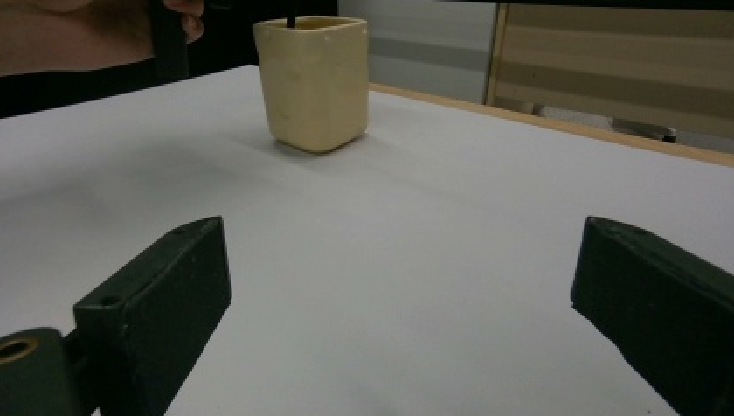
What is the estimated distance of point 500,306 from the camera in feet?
0.653

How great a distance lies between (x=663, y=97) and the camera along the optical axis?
1172 millimetres

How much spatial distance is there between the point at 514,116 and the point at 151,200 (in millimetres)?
416

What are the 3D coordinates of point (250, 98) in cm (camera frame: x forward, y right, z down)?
(52.3, -16.0, -15.1)

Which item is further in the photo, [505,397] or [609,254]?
[505,397]

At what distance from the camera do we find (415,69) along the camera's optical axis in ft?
5.397

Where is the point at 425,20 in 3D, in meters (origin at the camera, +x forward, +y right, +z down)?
(1.514, 0.235, -0.752)

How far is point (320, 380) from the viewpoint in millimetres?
165

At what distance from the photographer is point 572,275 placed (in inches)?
8.54

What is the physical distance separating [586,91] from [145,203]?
4.681ft

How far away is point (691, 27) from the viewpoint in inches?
41.56

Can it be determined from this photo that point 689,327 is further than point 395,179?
No

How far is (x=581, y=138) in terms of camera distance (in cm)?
38.3

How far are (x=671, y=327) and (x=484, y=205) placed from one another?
21.8 centimetres

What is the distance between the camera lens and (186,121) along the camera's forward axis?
450 millimetres

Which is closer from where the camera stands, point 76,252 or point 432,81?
point 76,252

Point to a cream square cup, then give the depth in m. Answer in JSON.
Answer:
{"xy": [313, 81], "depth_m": 0.316}

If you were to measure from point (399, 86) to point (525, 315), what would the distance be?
5.457 feet
